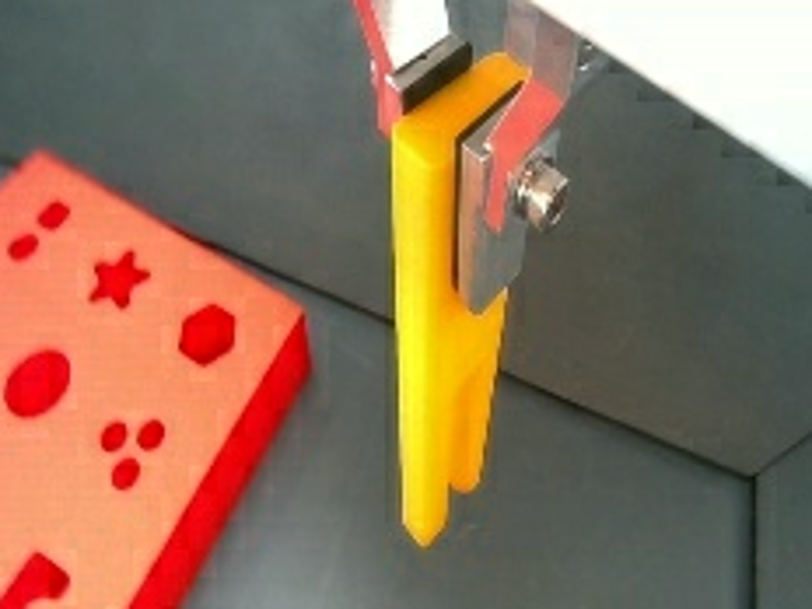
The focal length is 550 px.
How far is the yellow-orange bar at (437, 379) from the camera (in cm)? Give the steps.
Physical size ≈ 15.7 cm
Edges: (425, 544), (460, 80)
Size in the image = √((460 - 425)² + (544 - 80)²) = 465 px
Distance from the camera = focal length × physical size / size in the image = 550 × 15.7 / 465 = 18.6 cm
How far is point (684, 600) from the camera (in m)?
0.33
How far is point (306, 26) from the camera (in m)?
0.38
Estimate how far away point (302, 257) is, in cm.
40.8
